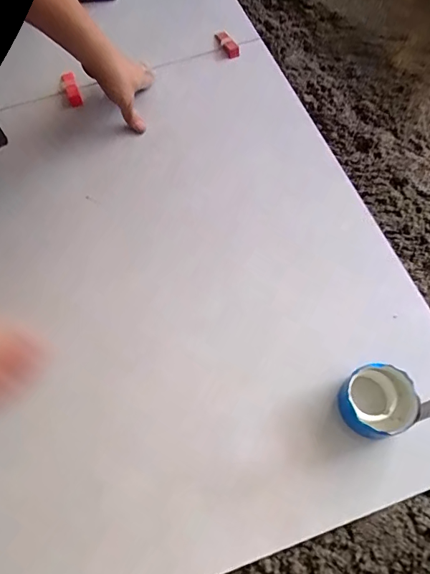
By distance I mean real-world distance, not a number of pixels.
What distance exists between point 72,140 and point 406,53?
0.654 m

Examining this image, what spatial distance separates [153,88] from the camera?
0.707m

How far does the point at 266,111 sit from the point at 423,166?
296 mm

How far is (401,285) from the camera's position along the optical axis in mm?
529

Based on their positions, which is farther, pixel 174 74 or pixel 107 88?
pixel 174 74

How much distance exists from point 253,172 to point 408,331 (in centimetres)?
32.6

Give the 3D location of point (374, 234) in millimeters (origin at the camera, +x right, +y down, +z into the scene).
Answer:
(222, -73, 572)

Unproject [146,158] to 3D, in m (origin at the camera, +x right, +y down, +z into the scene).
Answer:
(-0.113, -0.213, 0.679)

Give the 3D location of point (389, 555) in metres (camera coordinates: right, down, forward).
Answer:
(0.175, 0.269, 0.413)

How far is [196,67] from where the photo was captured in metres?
0.727

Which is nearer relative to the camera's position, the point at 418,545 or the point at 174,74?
the point at 418,545

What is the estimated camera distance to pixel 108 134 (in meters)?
0.688

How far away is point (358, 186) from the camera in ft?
2.005

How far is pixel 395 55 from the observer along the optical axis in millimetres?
810

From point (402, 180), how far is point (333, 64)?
32.8cm

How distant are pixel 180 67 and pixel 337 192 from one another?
371mm

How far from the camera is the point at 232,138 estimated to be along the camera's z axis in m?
0.692

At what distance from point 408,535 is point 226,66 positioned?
2.391 feet

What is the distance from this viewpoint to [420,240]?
0.577m

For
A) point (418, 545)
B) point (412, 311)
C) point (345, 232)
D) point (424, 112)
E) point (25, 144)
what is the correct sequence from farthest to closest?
point (424, 112), point (25, 144), point (345, 232), point (412, 311), point (418, 545)

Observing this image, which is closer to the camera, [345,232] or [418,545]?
[418,545]

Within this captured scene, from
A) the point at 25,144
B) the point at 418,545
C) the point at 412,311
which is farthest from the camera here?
the point at 25,144

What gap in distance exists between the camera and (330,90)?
0.682 meters
